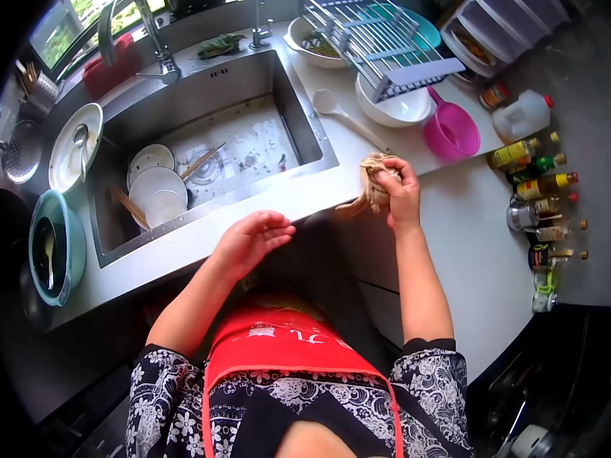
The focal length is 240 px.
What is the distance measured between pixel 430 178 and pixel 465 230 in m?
0.200

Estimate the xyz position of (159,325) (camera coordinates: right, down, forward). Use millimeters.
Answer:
(-245, 155, 306)

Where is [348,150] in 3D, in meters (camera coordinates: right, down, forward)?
(0.088, -0.164, 0.462)

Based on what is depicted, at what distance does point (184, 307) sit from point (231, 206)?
8.12 inches

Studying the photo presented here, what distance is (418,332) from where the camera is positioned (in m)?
0.321

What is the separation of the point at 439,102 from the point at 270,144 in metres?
0.471

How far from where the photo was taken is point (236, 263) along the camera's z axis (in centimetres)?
33.1

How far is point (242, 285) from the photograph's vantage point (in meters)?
1.191

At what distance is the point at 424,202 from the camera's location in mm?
603

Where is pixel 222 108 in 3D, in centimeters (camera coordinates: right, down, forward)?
(-27.5, -37.7, 64.1)

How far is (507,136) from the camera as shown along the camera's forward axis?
1.623ft

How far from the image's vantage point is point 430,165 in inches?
18.82

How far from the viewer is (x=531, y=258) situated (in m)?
0.554

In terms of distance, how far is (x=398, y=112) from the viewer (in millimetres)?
463

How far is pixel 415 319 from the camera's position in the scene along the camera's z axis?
0.327 meters

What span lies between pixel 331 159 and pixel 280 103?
32.2 centimetres

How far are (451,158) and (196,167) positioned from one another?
2.228 ft

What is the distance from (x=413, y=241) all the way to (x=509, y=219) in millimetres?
546
